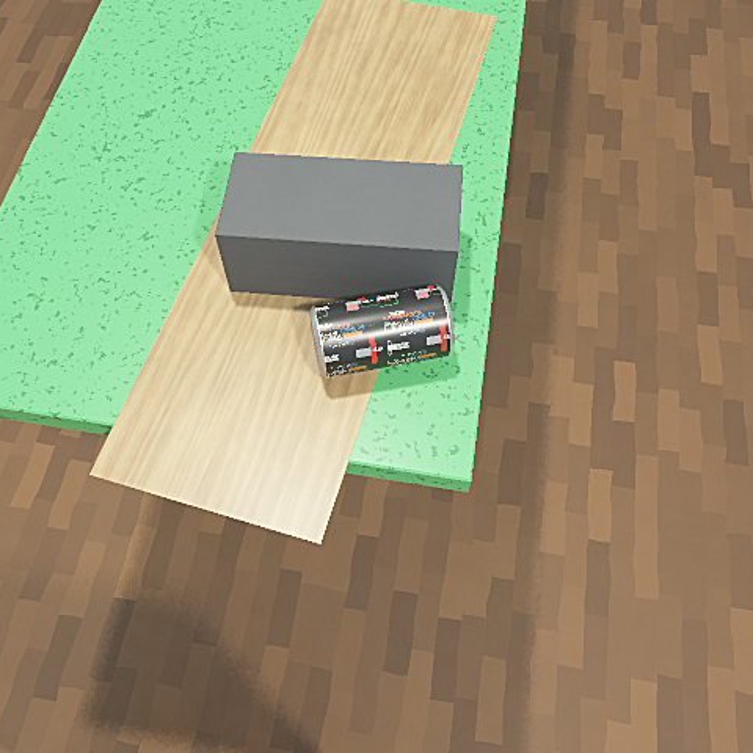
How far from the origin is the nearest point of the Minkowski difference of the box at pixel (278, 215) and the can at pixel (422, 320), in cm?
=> about 0.5 centimetres
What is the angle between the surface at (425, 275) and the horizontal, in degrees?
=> about 90°
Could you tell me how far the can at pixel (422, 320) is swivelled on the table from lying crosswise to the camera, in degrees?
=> about 12°
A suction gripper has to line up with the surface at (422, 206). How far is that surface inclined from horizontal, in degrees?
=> about 0°
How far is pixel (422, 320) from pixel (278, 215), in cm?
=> about 16.3 centimetres
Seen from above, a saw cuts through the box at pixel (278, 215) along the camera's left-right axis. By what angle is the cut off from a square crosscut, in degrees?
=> about 85°
